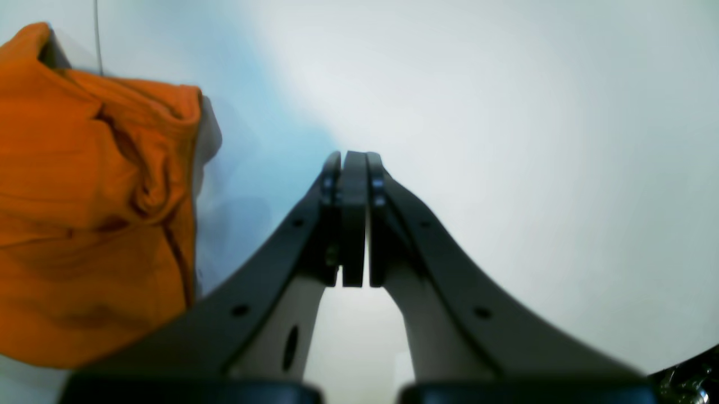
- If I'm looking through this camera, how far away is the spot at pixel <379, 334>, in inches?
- The spot at pixel <379, 334> sits about 7.9 inches away.
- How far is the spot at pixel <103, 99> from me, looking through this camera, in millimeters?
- 150 millimeters.
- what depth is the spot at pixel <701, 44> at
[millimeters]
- Around 221 millimeters.
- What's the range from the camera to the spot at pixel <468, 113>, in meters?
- It's 0.195 meters away.
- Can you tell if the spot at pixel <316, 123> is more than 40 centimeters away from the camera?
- No
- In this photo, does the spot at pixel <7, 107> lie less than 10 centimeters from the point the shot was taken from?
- No
